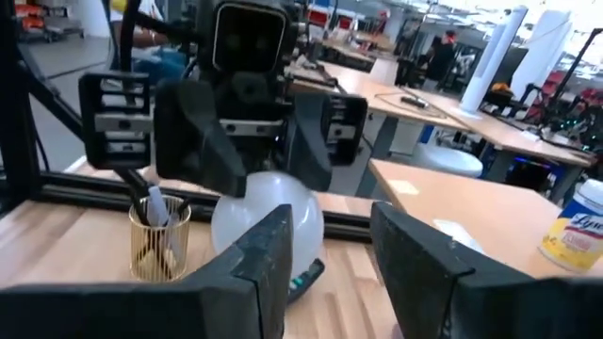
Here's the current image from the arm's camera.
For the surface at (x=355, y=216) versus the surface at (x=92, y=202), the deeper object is the surface at (x=355, y=216).
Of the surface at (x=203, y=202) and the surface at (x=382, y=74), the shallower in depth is the surface at (x=203, y=202).
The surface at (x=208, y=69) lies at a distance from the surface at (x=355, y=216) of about 54.1 centimetres.
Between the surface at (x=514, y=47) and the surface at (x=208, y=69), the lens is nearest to the surface at (x=208, y=69).
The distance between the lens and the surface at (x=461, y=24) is 438.7 centimetres.
